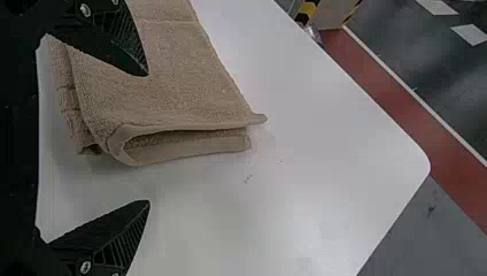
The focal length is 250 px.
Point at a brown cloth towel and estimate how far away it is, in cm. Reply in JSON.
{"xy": [169, 115], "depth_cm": 26.2}
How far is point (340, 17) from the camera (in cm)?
255.4
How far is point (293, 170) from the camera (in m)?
0.292
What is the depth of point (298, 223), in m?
0.254
